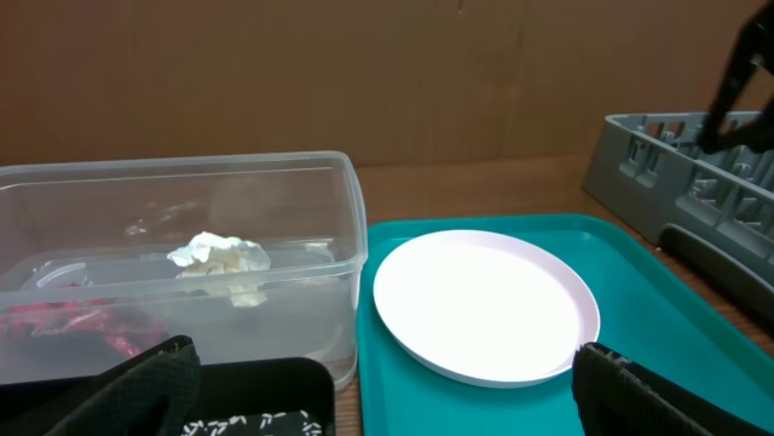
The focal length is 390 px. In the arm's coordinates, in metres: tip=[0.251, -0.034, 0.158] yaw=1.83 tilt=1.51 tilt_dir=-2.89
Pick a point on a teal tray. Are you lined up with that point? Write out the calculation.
Teal tray: pixel (662, 326)
Going straight down, the gripper lands: below the picture
Gap right in the picture ≈ 0.238 m
Gap up in the picture ≈ 0.176 m
Picture right, in the arm's axes = (cos(yaw), sin(yaw)) = (cos(1.83), sin(1.83)) = (-0.256, 0.967)
Picture up, in the arm's axes = (-sin(yaw), cos(yaw)) = (-0.967, -0.256)
Move = gap right * picture right + gap up * picture up = 0.238 * (-0.256, 0.967) + 0.176 * (-0.967, -0.256) = (-0.231, 0.185) m
New position = tip + move = (0.251, -0.034) + (-0.231, 0.185) = (0.020, 0.151) m
Length of the move = sqrt((-0.231)^2 + 0.185^2) = 0.296 m
Lined up (within 0.02 m)? 0.296 >= 0.02, so no
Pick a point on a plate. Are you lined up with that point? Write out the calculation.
Plate: pixel (487, 308)
Going straight down, the gripper lands: below the picture
Gap right in the picture ≈ 0.092 m
Gap up in the picture ≈ 0.191 m
Picture right, in the arm's axes = (cos(yaw), sin(yaw)) = (cos(1.83), sin(1.83)) = (-0.256, 0.967)
Picture up, in the arm's axes = (-sin(yaw), cos(yaw)) = (-0.967, -0.256)
Move = gap right * picture right + gap up * picture up = 0.092 * (-0.256, 0.967) + 0.191 * (-0.967, -0.256) = (-0.208, 0.040) m
New position = tip + move = (0.251, -0.034) + (-0.208, 0.040) = (0.043, 0.006) m
Length of the move = sqrt((-0.208)^2 + 0.040^2) = 0.212 m
Lined up (within 0.02 m)? 0.212 >= 0.02, so no
